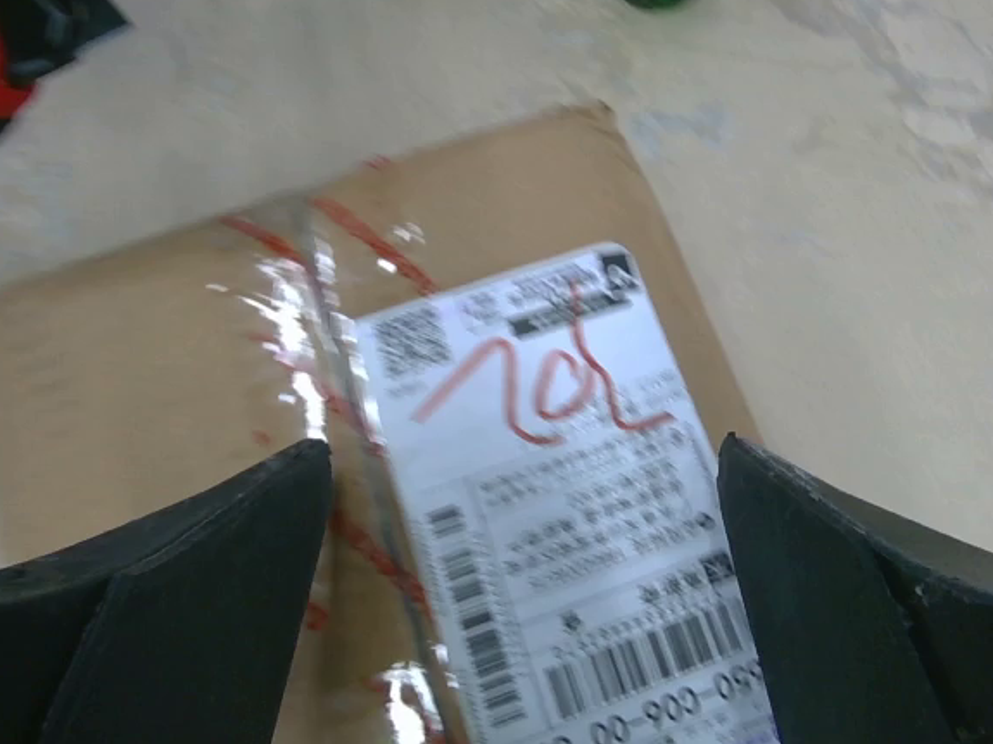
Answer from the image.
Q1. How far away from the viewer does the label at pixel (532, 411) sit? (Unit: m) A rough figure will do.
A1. About 0.17 m

